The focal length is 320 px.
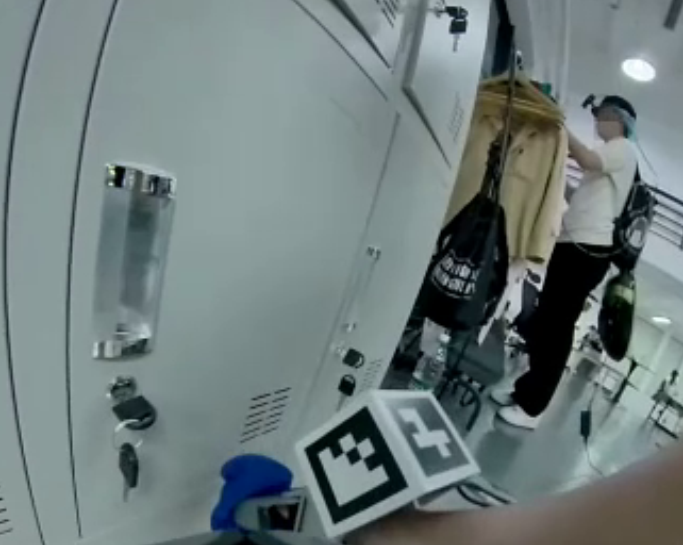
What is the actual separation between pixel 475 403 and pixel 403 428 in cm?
137.1

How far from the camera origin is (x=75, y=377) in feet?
0.419

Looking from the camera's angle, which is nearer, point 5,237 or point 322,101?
point 5,237

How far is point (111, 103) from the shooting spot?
125 millimetres

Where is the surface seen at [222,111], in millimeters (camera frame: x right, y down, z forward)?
(-63, -97, 181)

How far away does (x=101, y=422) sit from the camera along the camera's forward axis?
0.144 metres

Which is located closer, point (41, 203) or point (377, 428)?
point (41, 203)

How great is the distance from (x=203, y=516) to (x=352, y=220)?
360mm

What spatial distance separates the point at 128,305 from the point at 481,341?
1.535 metres

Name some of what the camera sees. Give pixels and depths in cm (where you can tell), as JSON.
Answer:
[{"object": "person", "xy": [596, 245]}, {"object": "cloth", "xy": [247, 486], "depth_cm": 21.6}]

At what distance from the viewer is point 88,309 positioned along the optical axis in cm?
13.1

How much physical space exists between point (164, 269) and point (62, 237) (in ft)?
0.204

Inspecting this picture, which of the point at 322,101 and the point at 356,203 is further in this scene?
the point at 356,203

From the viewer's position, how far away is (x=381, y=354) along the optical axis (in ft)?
1.867

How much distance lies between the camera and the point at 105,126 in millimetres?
125

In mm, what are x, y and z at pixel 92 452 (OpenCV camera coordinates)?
(-156, 109, 140)

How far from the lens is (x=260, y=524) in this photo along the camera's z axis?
0.602ft

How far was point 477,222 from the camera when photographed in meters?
1.194
